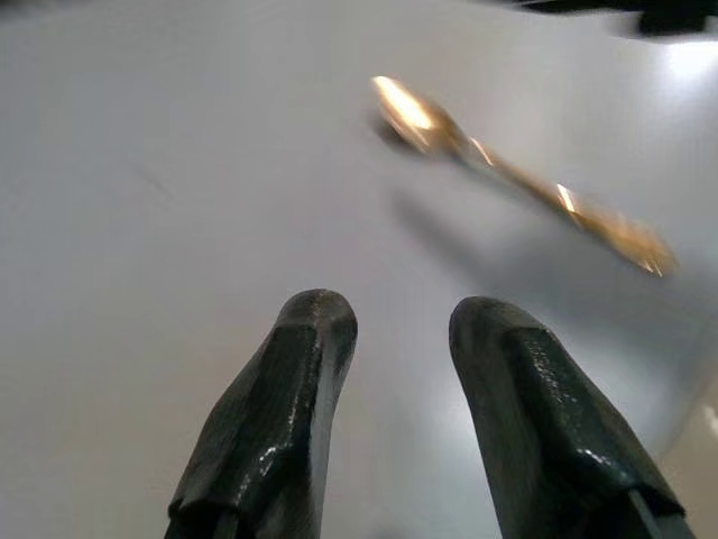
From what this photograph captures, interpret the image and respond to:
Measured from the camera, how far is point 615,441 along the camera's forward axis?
58mm

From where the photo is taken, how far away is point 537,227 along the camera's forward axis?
23.5cm

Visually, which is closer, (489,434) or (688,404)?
(489,434)

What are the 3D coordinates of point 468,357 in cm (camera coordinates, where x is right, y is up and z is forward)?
(2.1, -1.8, 9.3)

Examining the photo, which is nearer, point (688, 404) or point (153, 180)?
point (688, 404)

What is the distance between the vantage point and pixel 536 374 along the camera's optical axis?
0.07 m

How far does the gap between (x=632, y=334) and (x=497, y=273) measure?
61 mm

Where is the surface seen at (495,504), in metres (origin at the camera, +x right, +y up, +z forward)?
(0.023, -0.042, 0.081)

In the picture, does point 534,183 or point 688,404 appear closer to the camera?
point 688,404

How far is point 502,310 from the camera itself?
0.284 ft

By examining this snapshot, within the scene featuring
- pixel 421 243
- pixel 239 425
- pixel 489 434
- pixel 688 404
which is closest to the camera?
pixel 239 425

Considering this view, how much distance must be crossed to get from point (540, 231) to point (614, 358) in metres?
0.07

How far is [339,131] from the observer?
0.997ft

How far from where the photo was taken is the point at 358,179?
26.8 centimetres

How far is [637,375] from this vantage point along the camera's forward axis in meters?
0.18

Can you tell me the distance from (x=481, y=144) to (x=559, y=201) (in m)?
0.07

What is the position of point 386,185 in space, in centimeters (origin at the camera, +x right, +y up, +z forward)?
(1.3, 4.8, 26.3)

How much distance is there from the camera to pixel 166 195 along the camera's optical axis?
0.26m

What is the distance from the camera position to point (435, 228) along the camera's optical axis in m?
0.24

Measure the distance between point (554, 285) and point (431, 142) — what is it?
122mm

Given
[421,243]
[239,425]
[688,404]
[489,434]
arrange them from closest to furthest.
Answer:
[239,425] < [489,434] < [688,404] < [421,243]

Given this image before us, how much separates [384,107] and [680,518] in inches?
10.64
